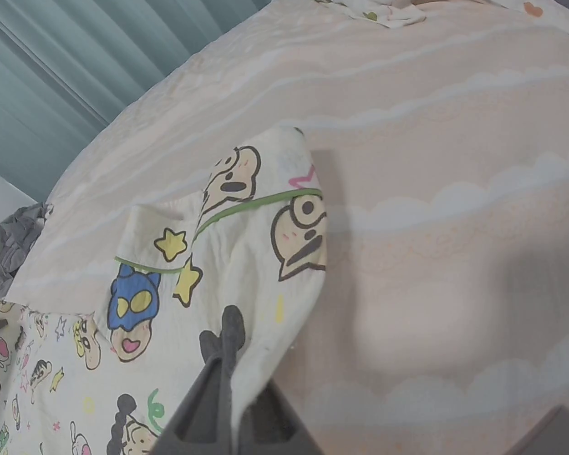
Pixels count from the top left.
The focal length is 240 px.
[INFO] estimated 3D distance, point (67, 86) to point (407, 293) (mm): 1828
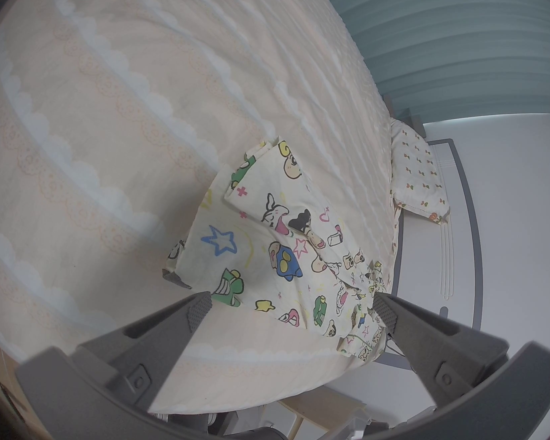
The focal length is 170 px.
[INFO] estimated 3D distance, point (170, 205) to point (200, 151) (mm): 52
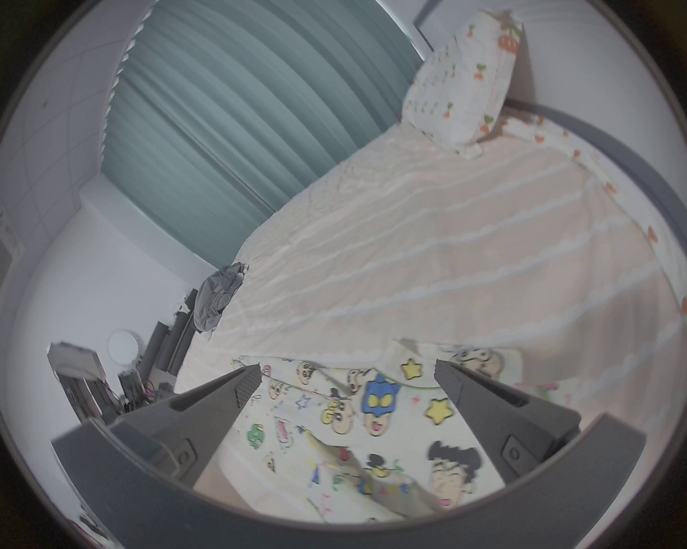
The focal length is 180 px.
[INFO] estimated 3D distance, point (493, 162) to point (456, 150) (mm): 113
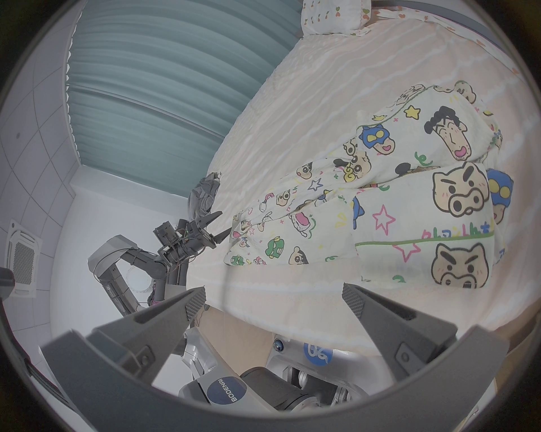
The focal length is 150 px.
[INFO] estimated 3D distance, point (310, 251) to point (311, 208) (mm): 66
